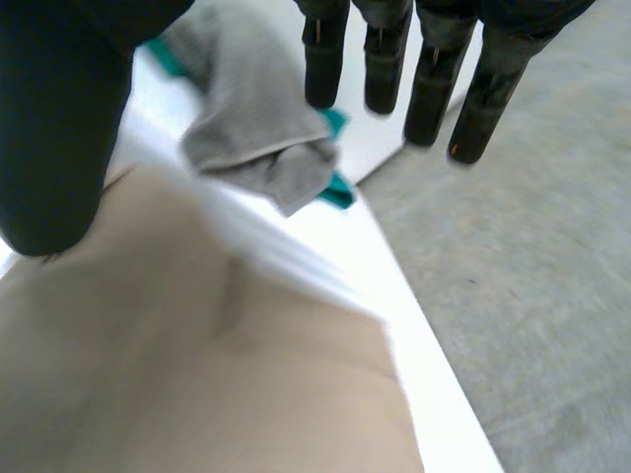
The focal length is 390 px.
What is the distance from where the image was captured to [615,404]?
47.3 cm

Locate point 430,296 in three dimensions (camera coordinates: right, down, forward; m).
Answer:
(0.211, 0.112, 0.694)

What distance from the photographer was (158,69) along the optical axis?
1.484 ft

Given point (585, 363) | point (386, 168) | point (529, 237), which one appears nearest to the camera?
point (585, 363)

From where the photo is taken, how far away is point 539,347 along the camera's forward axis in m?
0.550

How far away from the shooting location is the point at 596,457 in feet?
1.525

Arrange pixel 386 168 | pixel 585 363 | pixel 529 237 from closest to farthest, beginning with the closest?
pixel 585 363 < pixel 529 237 < pixel 386 168

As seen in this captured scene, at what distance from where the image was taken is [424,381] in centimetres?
48.8

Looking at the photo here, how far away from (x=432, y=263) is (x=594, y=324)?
0.862 feet

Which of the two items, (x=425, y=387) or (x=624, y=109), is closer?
(x=425, y=387)

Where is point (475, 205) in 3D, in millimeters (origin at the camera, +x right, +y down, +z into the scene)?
(299, -51, 709)

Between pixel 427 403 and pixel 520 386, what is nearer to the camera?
pixel 427 403

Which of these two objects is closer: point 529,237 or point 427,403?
point 427,403

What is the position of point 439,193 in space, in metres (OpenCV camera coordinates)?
(0.253, -0.079, 0.772)

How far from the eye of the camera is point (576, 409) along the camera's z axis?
495 millimetres

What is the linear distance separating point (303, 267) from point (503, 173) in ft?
1.574

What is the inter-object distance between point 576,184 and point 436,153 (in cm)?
27.7

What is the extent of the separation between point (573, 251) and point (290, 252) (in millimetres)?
442

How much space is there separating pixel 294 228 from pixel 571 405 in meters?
0.428

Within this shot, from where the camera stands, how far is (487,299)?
2.052ft

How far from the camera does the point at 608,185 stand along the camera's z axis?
57.7cm

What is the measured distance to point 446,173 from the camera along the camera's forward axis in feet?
2.560

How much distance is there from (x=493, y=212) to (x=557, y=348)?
246 millimetres
